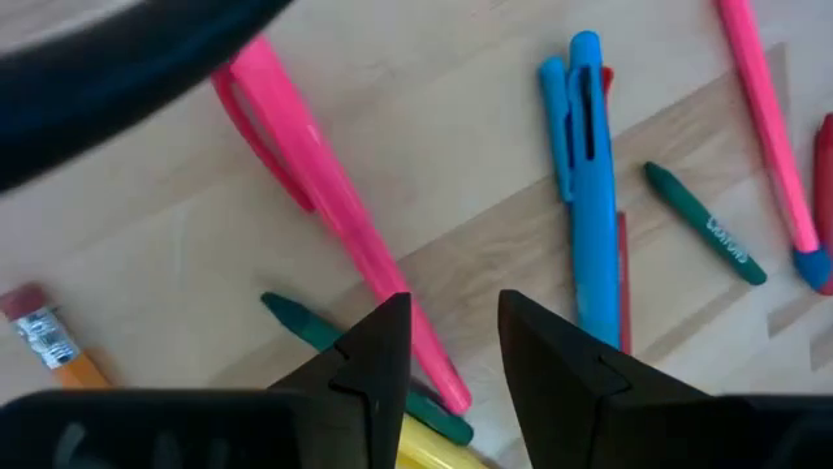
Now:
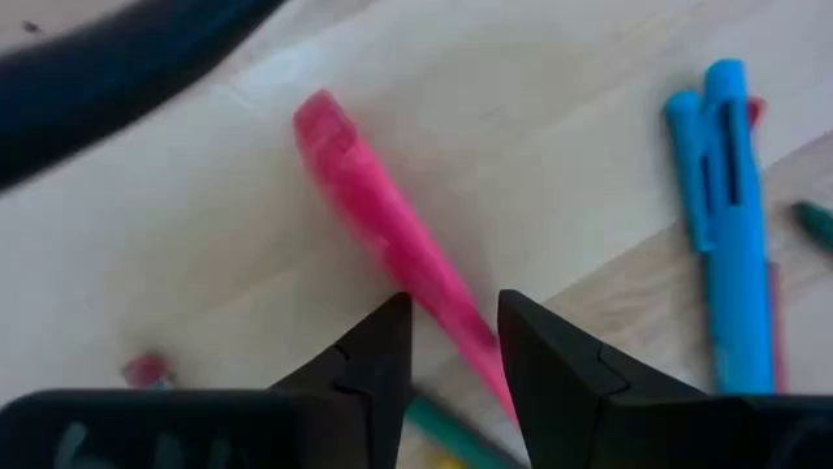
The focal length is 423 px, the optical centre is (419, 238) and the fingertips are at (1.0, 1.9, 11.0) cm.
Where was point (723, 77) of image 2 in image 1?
[582, 46]
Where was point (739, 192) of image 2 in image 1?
[595, 148]
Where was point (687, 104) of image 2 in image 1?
[555, 69]
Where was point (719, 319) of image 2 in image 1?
[579, 260]
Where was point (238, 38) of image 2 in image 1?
out of view
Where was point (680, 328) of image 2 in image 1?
[549, 268]
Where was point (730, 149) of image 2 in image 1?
[588, 109]
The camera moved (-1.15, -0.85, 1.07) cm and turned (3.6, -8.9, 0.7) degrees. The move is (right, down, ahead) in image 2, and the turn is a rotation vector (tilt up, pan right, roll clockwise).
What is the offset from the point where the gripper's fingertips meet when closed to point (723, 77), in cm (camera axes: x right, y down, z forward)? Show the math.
Match in image 1: (582, 46)
Lens distortion: small
Corrected for the turn = (582, 46) rotated by (-3.6, 8.9, -0.7) degrees = (655, 62)
Parallax in x = 655 − 723 = -68 px
Pixels from centre = 655 − 419 = 236 px
Depth = (focal length × move right − pixels from centre × move ahead) / parallax = (423 × (-1.15) − 236 × 1.07) / (-68) = (-486.45 − 252.52) / (-68) = -738.97 / (-68) = 10.9 cm
Right of the camera = (x − centre x) × depth / focal length = (723 − 419) × 10.9 / 423 = 7.8 cm
Down from the camera = (y − centre y) × depth / focal length = (77 − 238) × 10.9 / 423 = -4.1 cm
From the fingertips = (right, down, depth) − fingertips = (7.8, -4.1, 10.9) − (1.0, 1.9, 11.0) = (6.8, -6.0, -0.1) cm
Is that point where the fingertips would close? no
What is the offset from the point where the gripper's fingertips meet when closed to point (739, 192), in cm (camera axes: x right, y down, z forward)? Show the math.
Match in image 1: (595, 148)
Lens distortion: small
Corrected for the turn = (595, 148) rotated by (-3.6, 8.9, -0.7) degrees = (674, 167)
Parallax in x = 674 − 739 = -65 px
Pixels from centre = 674 − 419 = 255 px
Depth = (focal length × move right − pixels from centre × move ahead) / parallax = (423 × (-1.15) − 255 × 1.07) / (-65) = (-486.45 − 272.85) / (-65) = -759.3 / (-65) = 11.7 cm
Right of the camera ≈ 9.0 cm
Down from the camera ≈ -1.3 cm
From the fingertips = (right, down, depth) − fingertips = (9.0, -1.3, 11.7) − (1.0, 1.9, 11.0) = (8.0, -3.2, 0.7) cm
Is that point where the fingertips would close? no
